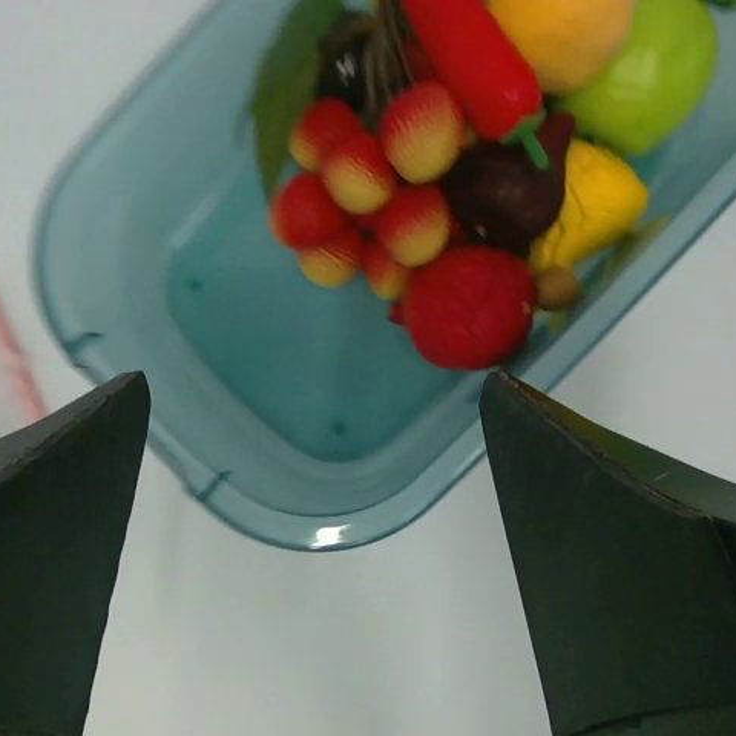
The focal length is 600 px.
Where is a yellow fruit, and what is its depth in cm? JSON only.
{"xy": [604, 203], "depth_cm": 29.6}
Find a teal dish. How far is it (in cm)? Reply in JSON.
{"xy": [301, 420], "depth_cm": 37.2}
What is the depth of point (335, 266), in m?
0.336
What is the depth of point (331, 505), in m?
0.296
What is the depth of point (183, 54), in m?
0.323
